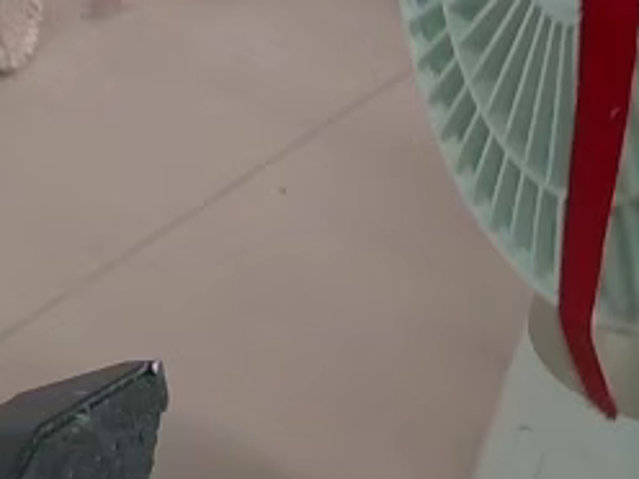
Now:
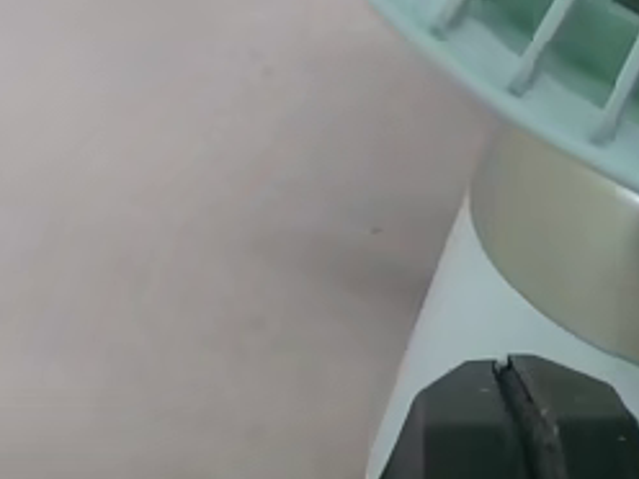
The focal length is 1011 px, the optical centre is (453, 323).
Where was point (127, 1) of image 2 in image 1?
[486, 246]
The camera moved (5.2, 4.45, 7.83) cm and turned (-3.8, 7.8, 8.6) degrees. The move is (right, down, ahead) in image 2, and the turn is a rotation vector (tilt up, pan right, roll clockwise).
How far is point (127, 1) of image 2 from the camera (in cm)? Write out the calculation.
In image 1: (486, 246)
Lens distortion: small
Corrected for the turn = (486, 246) rotated by (3.8, -7.8, -8.6) degrees = (331, 184)
Shift in x = 331 - 127 = 204 px
Pixels from centre = 331 - 453 = -122 px
Depth = (focal length * move right - pixels from centre * move ahead) / shift = (1011 * 5.2 - (-122) * 7.83) / 204 = (5257.2 - (-955.26)) / 204 = 6212.46 / 204 = 30.5 cm
